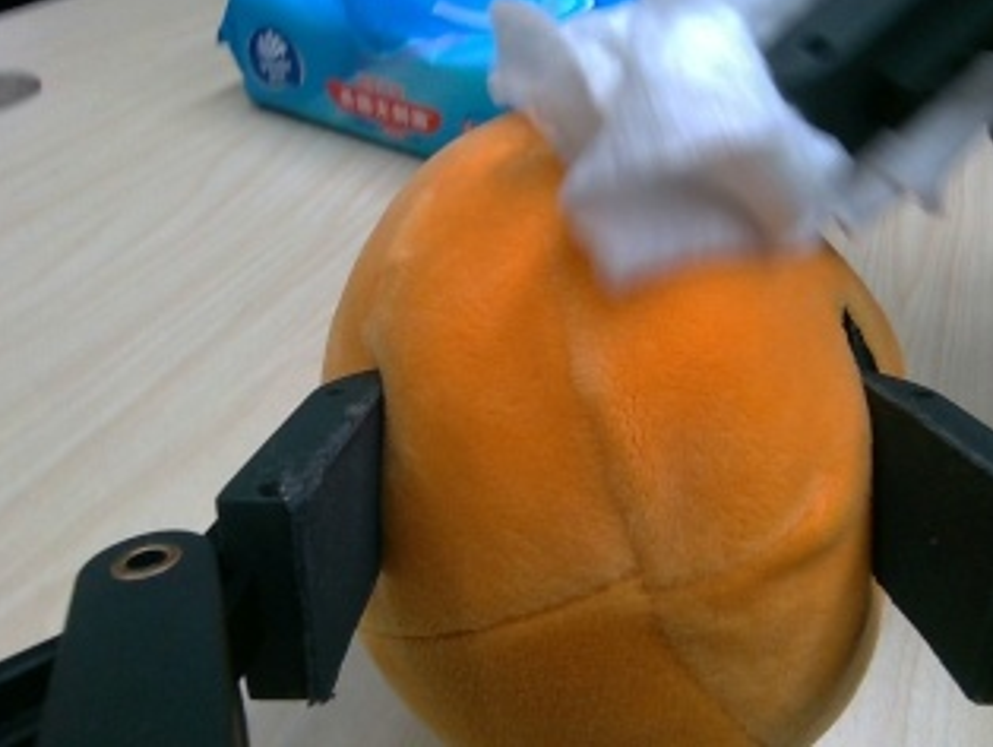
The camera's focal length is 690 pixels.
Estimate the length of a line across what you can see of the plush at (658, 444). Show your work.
True span ~ 5.7 cm
Edges: (387, 419), (869, 465)
Apparent span = sqrt((869 - 387)**2 + (465 - 419)**2) = 484 px
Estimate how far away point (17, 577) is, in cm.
17.2
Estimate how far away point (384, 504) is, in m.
0.083
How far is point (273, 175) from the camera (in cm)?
30.9
